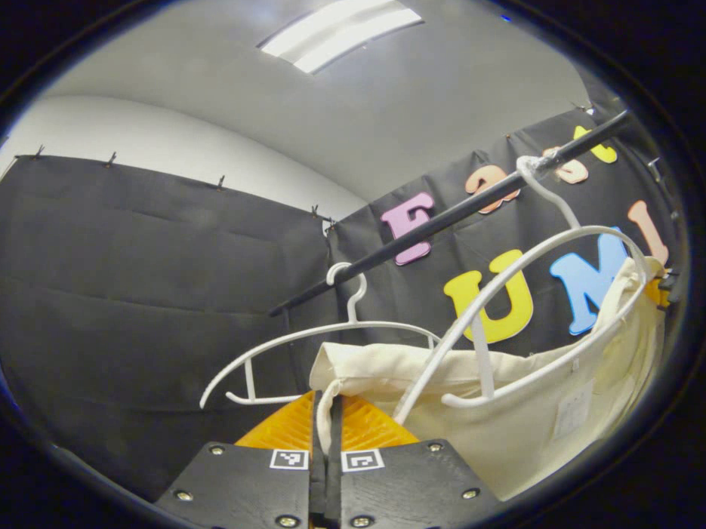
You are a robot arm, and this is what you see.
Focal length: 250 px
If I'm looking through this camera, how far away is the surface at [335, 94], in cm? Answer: 136.5 centimeters
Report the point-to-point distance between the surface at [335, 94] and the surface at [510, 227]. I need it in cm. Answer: 155.8 centimeters
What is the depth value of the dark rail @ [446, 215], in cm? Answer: 24.1 centimeters
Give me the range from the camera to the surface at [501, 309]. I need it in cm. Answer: 66.7 centimeters
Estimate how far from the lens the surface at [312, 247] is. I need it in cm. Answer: 126.8 centimeters
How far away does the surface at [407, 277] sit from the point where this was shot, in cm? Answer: 99.6 centimeters
